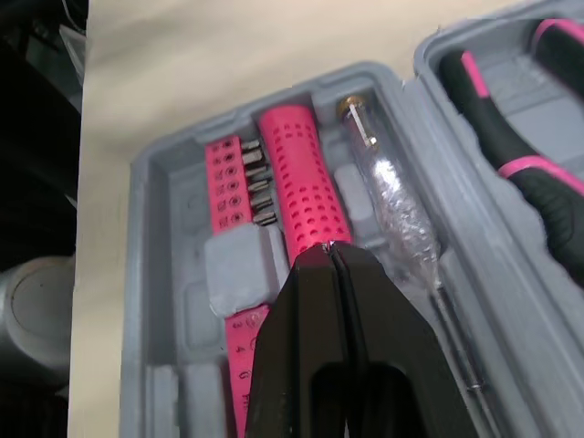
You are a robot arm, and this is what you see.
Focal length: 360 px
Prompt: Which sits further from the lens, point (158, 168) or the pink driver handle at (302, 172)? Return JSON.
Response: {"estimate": "point (158, 168)"}

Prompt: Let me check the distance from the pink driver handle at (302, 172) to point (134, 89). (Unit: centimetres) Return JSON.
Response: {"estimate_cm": 15.2}

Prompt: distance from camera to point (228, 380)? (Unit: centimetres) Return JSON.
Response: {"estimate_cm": 10.9}

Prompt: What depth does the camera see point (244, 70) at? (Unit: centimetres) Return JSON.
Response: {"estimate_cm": 20.0}

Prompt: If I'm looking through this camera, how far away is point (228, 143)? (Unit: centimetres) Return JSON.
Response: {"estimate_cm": 15.5}

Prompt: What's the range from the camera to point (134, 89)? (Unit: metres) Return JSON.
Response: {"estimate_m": 0.223}

